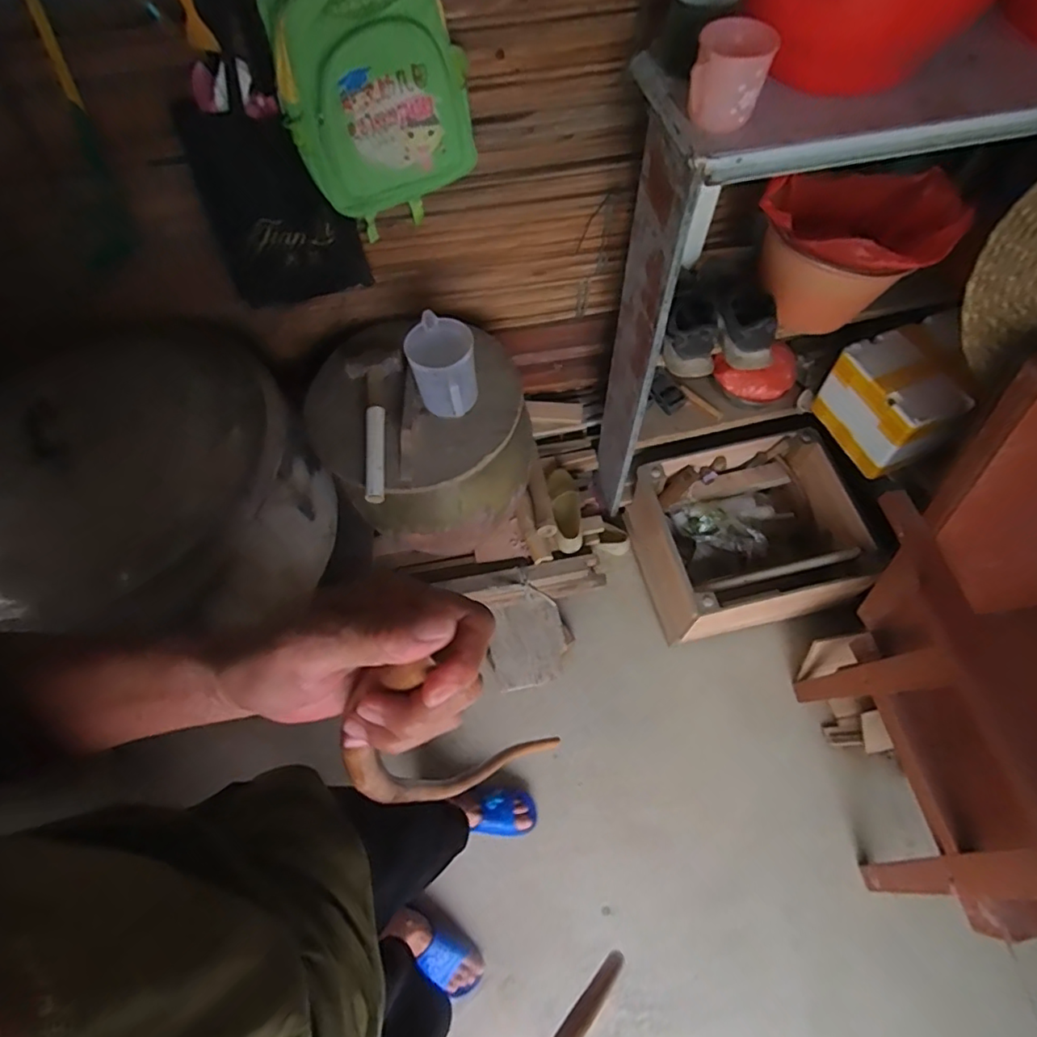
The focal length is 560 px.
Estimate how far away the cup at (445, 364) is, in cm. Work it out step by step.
Opposite edges: (431, 310), (441, 418)
Actual size ≈ 20.6 cm
Size in pixels = √((441 - 431)² + (418 - 310)²) = 108 px
Distance from the camera = focal length × actual size / size in pixels = 560 × 20.6 / 108 = 106.8 cm
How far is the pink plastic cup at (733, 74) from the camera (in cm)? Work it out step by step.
Opposite edges: (749, 17), (703, 130)
Actual size ≈ 15.7 cm
Size in pixels = √((749 - 703)² + (130 - 17)²) = 122 px
Distance from the camera = focal length × actual size / size in pixels = 560 × 15.7 / 122 = 72.1 cm
